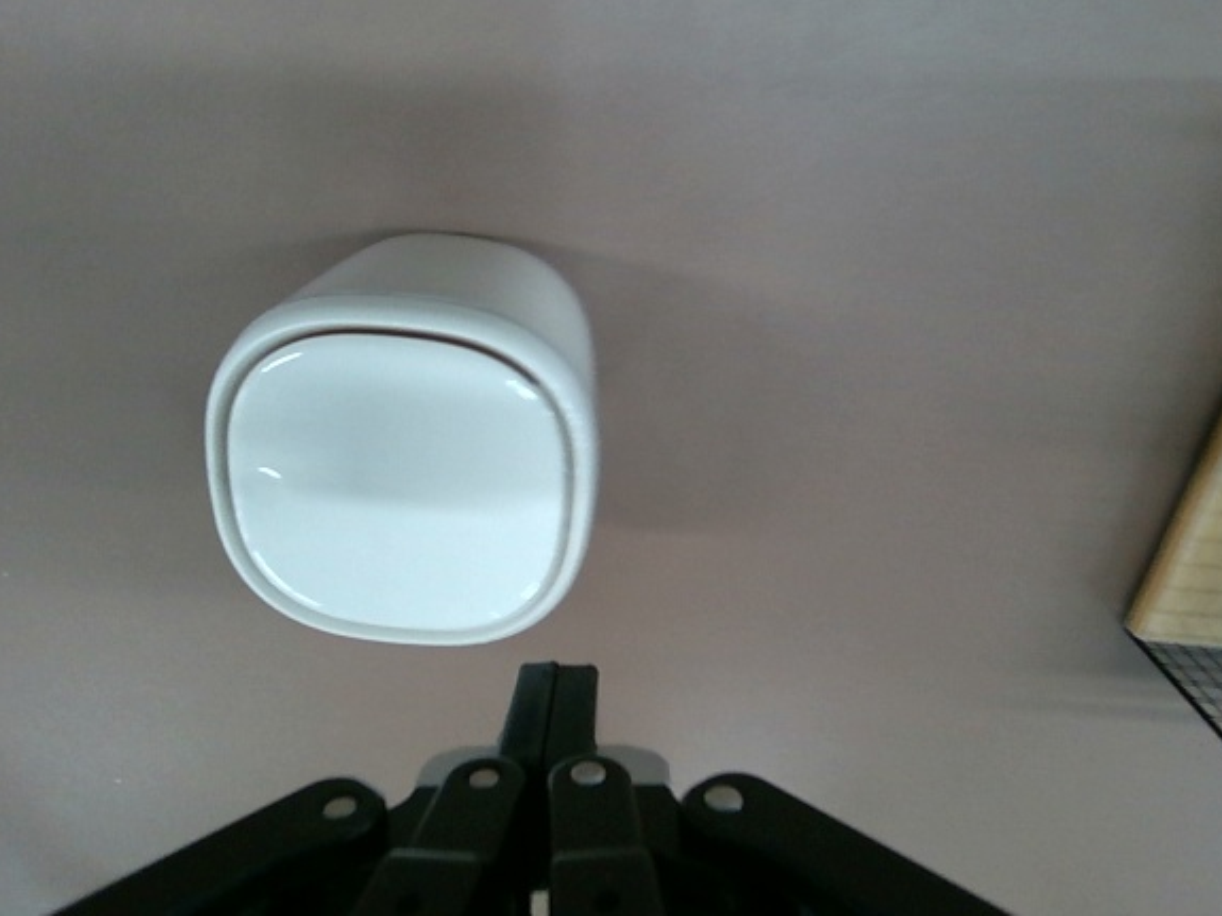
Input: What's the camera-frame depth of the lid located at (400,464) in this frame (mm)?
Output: 266
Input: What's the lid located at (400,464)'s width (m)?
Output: 0.113
